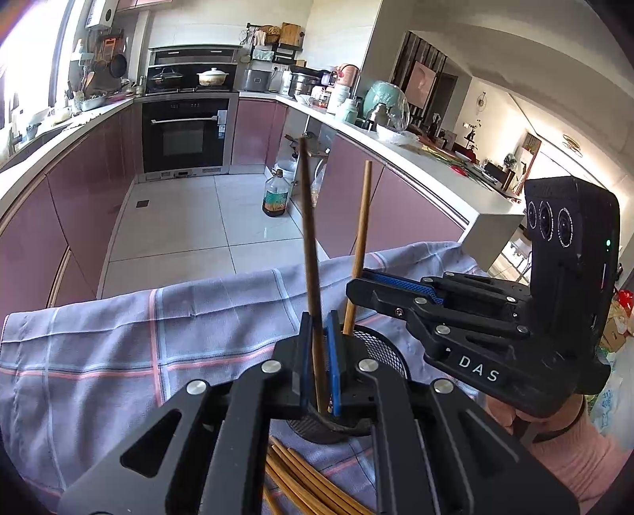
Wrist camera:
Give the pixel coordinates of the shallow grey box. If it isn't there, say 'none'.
none
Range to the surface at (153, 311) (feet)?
0.8 ft
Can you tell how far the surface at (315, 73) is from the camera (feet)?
4.8 ft
